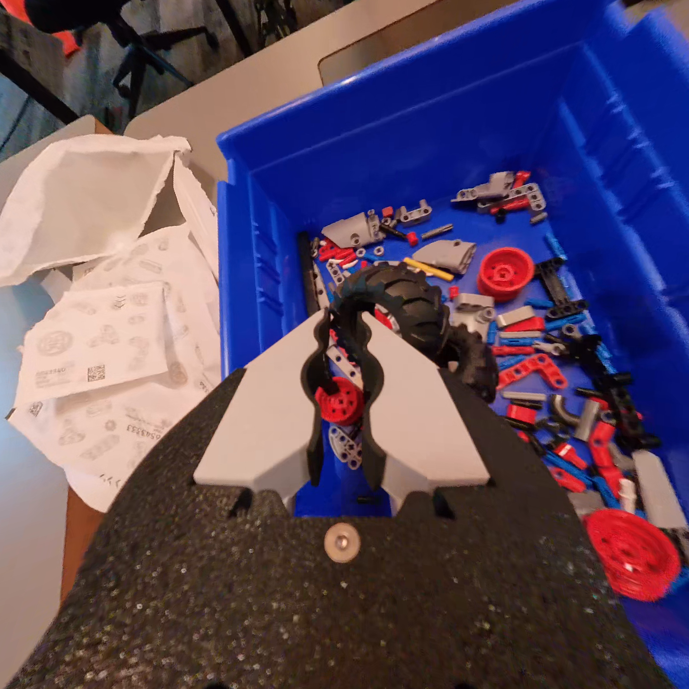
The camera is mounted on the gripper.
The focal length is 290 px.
Of the point at x=121, y=337 and the black tyre at pixel x=348, y=298, the one nearer the lens is the black tyre at pixel x=348, y=298.
Between the point at x=450, y=375 and the point at x=139, y=5, the one more in the foreground is the point at x=450, y=375.
Checking the point at x=171, y=286 against the point at x=9, y=212, the farther from the camera turns out to be the point at x=9, y=212.
In terms of distance to the camera, between the point at x=206, y=540 and the point at x=145, y=44 the larger belongs to the point at x=145, y=44.
The Euclidean distance from the point at x=450, y=375 to the black tyre at pixel x=348, y=298 measures 6cm.
